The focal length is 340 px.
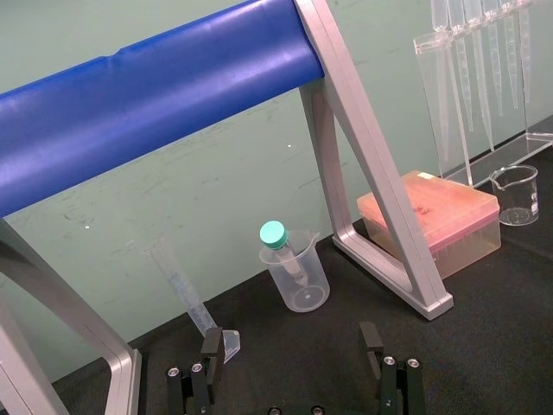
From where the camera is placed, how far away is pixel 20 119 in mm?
221

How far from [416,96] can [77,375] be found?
2.566 feet

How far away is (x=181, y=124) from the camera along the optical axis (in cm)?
23.9

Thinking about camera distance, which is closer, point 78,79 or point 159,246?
point 78,79

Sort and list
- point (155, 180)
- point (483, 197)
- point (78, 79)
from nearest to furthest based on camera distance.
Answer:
1. point (78, 79)
2. point (483, 197)
3. point (155, 180)

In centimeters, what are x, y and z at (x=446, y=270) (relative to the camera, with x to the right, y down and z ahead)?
(14.7, 5.5, 30.0)

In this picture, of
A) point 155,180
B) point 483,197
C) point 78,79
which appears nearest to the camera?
point 78,79

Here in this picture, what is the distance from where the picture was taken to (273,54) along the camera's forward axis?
246 mm

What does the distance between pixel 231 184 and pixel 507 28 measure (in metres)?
0.500

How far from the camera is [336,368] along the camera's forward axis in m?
0.277

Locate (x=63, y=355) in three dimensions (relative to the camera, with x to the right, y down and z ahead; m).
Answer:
(-0.455, 0.312, 0.714)

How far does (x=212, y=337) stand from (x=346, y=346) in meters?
0.158

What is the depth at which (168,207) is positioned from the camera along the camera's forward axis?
0.667 meters

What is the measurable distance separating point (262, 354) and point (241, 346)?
0.029 m

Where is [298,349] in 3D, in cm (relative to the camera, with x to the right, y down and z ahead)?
(1.7, 13.0, 31.2)

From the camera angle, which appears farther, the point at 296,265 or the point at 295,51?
the point at 296,265

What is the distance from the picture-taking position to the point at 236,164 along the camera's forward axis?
674mm

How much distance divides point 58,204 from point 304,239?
19.66 inches

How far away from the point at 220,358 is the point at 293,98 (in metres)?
0.572

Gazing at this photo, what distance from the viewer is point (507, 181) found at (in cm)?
30.4

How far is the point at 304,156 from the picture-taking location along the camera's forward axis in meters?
0.708

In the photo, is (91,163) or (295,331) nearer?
(91,163)

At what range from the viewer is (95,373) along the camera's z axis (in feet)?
1.317
